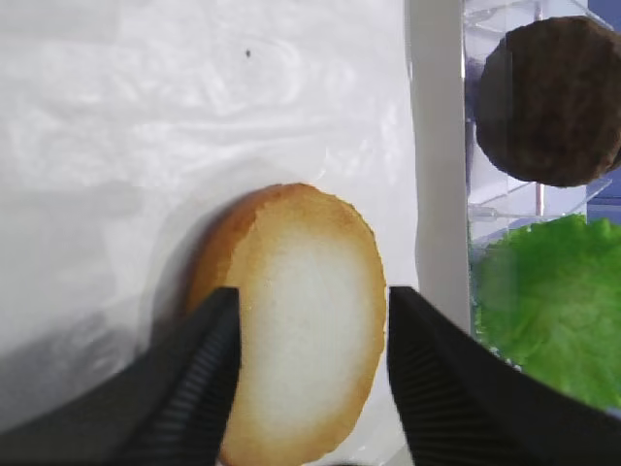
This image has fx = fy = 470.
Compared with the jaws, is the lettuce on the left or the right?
right

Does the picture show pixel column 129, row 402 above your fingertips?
no

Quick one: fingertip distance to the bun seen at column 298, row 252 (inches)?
1.6 inches

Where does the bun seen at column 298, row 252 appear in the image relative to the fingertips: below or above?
above

